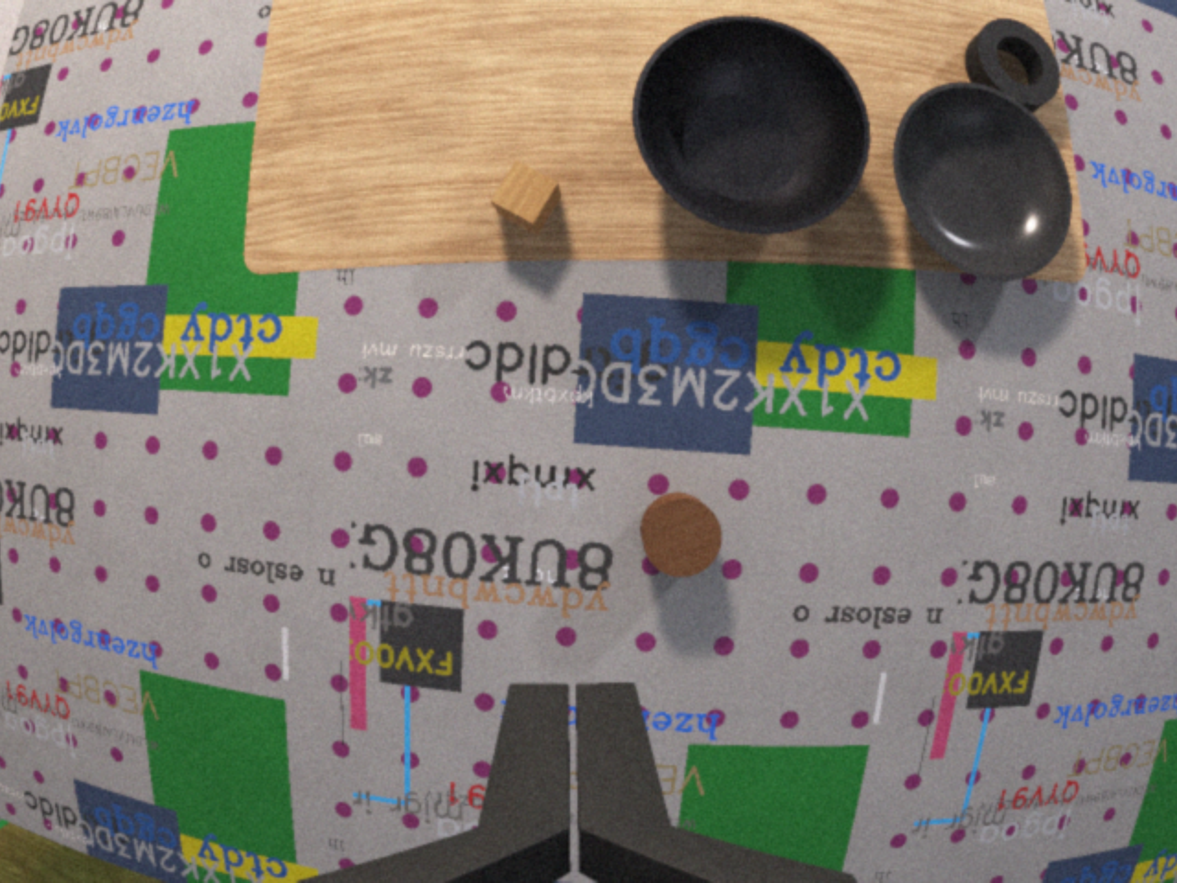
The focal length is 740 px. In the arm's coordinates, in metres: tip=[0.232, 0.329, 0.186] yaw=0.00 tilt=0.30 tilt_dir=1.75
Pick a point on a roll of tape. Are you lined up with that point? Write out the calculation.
Roll of tape: at (1027, 56)
Going straight down, the gripper lands at: (599, 506)
Gap right in the image ≈ 0.256 m
Gap up in the image ≈ 0.258 m
Image right, in the arm's axes = (cos(yaw), sin(yaw)) = (cos(0.00), sin(0.00)) = (1.000, 0.000)
Image up, in the arm's axes = (-sin(yaw), cos(yaw)) = (0.000, 1.000)
Move = gap right · image right + gap up · image up = 0.256 · (1.000, 0.000) + 0.258 · (0.000, 1.000) = (0.256, 0.258) m
New position = tip + move = (0.232, 0.329) + (0.256, 0.258) = (0.488, 0.587) m
Distance to move = √(0.256² + 0.258²) = 0.363 m
Lined up (within 0.02 m)? 0.363 ≥ 0.02, so no
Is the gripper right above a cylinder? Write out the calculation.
Cylinder: at (681, 534)
Going straight down, the gripper lands at: (599, 506)
Gap right in the image ≈ 0.038 m
Gap up in the image ≈ -0.009 m
Image right, in the arm's axes = (cos(yaw), sin(yaw)) = (cos(0.00), sin(0.00)) = (1.000, 0.000)
Image up, in the arm's axes = (-sin(yaw), cos(yaw)) = (0.000, 1.000)
Move = gap right · image right + gap up · image up = 0.038 · (1.000, 0.000) + (-0.009) · (0.000, 1.000) = (0.038, -0.009) m
New position = tip + move = (0.232, 0.329) + (0.038, -0.009) = (0.270, 0.320) m
Distance to move = √(0.038² + (-0.009)²) = 0.039 m
Lined up (within 0.02 m)? 0.039 ≥ 0.02, so no
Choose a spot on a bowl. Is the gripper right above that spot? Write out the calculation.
Bowl: at (751, 124)
Going straight down, the gripper lands at: (599, 506)
Gap right in the image ≈ 0.081 m
Gap up in the image ≈ 0.197 m
Image right, in the arm's axes = (cos(yaw), sin(yaw)) = (cos(0.00), sin(0.00)) = (1.000, 0.000)
Image up, in the arm's axes = (-sin(yaw), cos(yaw)) = (0.000, 1.000)
Move = gap right · image right + gap up · image up = 0.081 · (1.000, 0.000) + 0.197 · (0.000, 1.000) = (0.081, 0.197) m
New position = tip + move = (0.232, 0.329) + (0.081, 0.197) = (0.313, 0.526) m
Distance to move = √(0.081² + 0.197²) = 0.213 m
Lined up (within 0.02 m)? 0.213 ≥ 0.02, so no
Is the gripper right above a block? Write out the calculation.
Block: at (526, 197)
Going straight down, the gripper lands at: (599, 506)
Gap right in the image ≈ -0.033 m
Gap up in the image ≈ 0.150 m
Image right, in the arm's axes = (cos(yaw), sin(yaw)) = (cos(0.00), sin(0.00)) = (1.000, 0.000)
Image up, in the arm's axes = (-sin(yaw), cos(yaw)) = (0.000, 1.000)
Move = gap right · image right + gap up · image up = -0.033 · (1.000, 0.000) + 0.150 · (0.000, 1.000) = (-0.033, 0.150) m
New position = tip + move = (0.232, 0.329) + (-0.033, 0.150) = (0.199, 0.479) m
Distance to move = √((-0.033)² + 0.150²) = 0.154 m
Lined up (within 0.02 m)? 0.154 ≥ 0.02, so no
